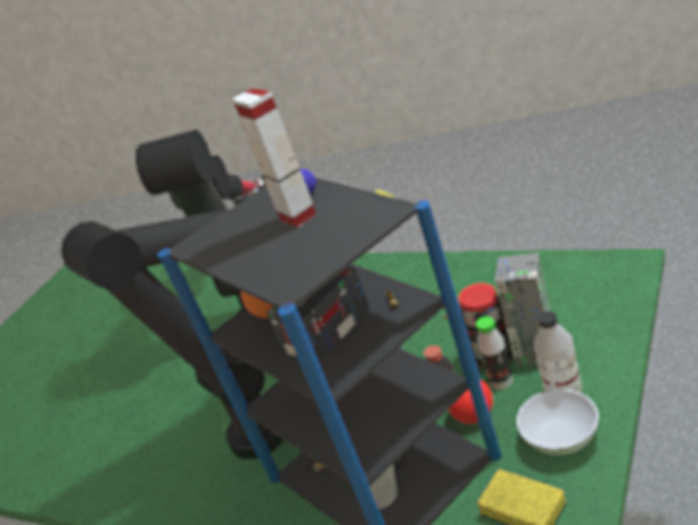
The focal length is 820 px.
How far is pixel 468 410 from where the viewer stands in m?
1.397

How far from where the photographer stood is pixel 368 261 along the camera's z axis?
6.464 feet

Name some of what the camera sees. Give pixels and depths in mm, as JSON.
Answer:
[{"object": "bowl", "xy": [557, 422], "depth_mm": 1377}, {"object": "bottle", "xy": [494, 354], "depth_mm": 1443}, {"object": "sponge", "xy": [522, 504], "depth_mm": 1235}, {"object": "box", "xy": [522, 303], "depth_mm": 1436}]

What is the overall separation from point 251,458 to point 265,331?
14.47 inches

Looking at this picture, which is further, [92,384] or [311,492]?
[92,384]

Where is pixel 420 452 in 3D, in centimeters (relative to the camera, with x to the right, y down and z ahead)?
(12.3, 32.4, 141.1)

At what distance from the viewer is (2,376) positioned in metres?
2.030

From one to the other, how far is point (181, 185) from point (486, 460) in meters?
0.735

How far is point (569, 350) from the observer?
1349 millimetres

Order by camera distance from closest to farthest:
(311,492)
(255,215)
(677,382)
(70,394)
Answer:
(255,215), (311,492), (70,394), (677,382)

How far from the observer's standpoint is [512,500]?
1.246 metres

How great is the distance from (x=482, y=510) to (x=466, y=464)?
0.108 meters

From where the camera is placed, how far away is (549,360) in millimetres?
1353

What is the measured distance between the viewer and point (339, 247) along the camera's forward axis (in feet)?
3.535

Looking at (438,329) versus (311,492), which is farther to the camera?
(438,329)

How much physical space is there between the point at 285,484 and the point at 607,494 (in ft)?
1.775

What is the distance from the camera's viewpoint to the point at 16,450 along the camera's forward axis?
69.54 inches

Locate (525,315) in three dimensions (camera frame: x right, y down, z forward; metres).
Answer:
(0.313, 0.093, 1.450)
